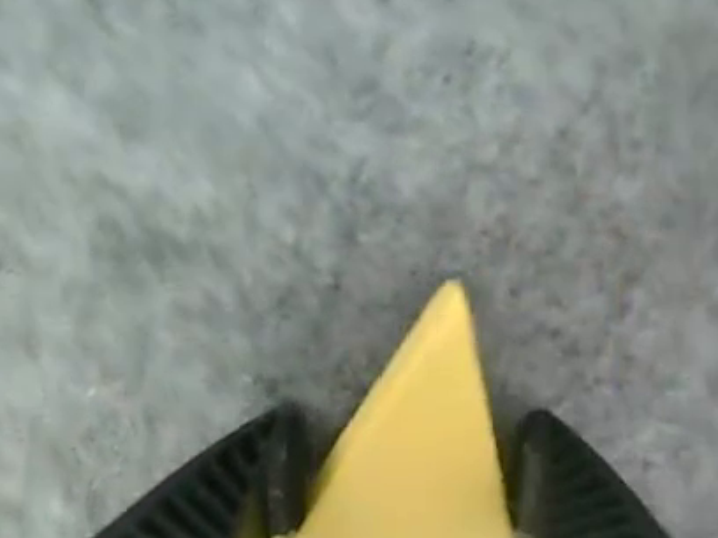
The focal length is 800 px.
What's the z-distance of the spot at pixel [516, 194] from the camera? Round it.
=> 0.09 m.
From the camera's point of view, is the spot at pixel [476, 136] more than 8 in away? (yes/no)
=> No.
